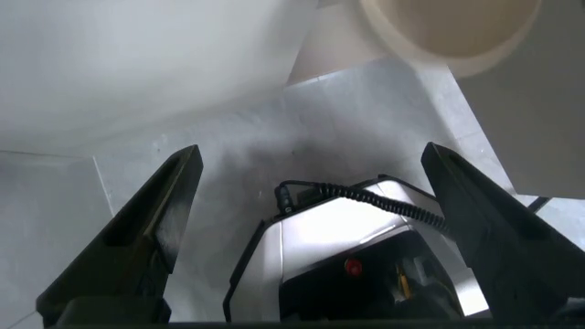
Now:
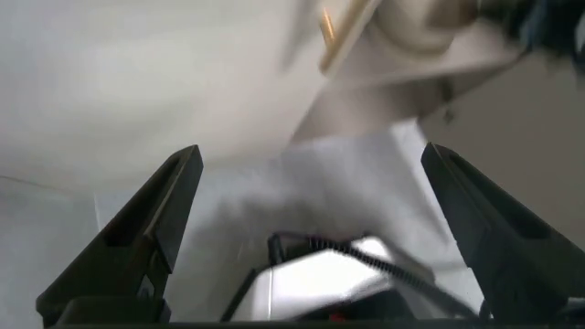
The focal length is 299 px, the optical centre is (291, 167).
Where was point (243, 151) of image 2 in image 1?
[234, 96]
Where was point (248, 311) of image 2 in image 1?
[260, 263]
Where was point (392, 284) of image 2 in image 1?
[411, 225]
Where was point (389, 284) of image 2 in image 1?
[408, 225]
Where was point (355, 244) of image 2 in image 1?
[369, 190]
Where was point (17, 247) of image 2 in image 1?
[12, 220]
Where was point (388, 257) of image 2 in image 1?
[406, 200]
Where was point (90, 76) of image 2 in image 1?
out of view
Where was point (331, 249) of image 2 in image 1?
[343, 197]
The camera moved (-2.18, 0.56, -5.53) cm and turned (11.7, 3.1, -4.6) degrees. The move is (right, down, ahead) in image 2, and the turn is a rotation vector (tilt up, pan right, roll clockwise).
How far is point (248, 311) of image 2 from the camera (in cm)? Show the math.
In image 1: (260, 263)
Lens distortion: small
Without the rotation = (260, 263) rotated by (-11.7, -3.1, 4.6) degrees = (229, 333)
Shift in y = 333 - 311 = 22 px
Pixels from centre = 333 - 167 = 166 px
Depth = (focal length * move down - pixels from centre * move ahead) / shift = (299 * 0.56 - 166 * (-5.53)) / 22 = (167.44 - (-917.98)) / 22 = 1085.42 / 22 = 49.3 cm
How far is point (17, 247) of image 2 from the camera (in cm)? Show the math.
In image 1: (12, 220)
Lens distortion: small
Without the rotation = (12, 220) rotated by (-11.7, -3.1, 4.6) degrees = (-43, 265)
Shift in x = -43 - 17 = -60 px
Pixels from centre = -43 - 291 = -334 px
Depth = (focal length * move right - pixels from centre * move ahead) / shift = (299 * (-2.18) - (-334) * (-5.53)) / (-60) = (-651.82 - 1847.02) / (-60) = -2498.84 / (-60) = 41.6 cm
